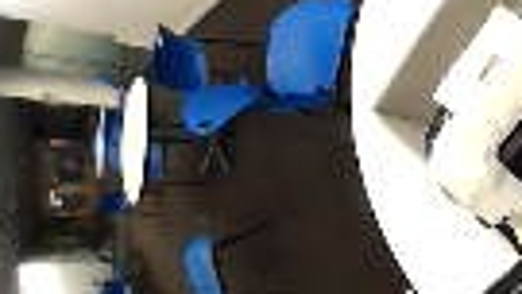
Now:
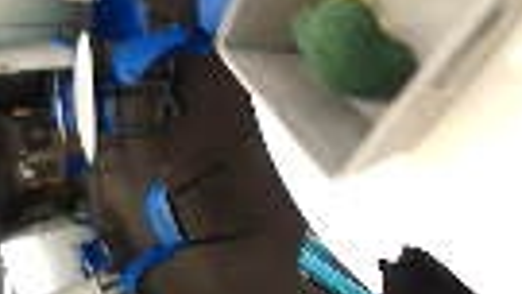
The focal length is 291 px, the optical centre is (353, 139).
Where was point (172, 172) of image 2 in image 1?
[214, 225]
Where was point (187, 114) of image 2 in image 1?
[236, 171]
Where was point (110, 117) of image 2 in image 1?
[156, 163]
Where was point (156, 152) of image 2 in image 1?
[198, 204]
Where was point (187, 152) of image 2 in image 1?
[232, 207]
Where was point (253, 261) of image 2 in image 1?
out of view
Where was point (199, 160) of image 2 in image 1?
[244, 216]
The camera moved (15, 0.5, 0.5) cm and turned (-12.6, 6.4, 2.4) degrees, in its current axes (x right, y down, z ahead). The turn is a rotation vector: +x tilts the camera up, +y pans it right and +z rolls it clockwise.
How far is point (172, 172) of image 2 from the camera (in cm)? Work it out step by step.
Same point in image 1: (214, 225)
Lens distortion: too large to triangulate
Estimated depth: about 258.4 cm
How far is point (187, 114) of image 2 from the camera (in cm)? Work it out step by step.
Same point in image 1: (236, 171)
Lens distortion: too large to triangulate
Estimated depth: about 229.7 cm
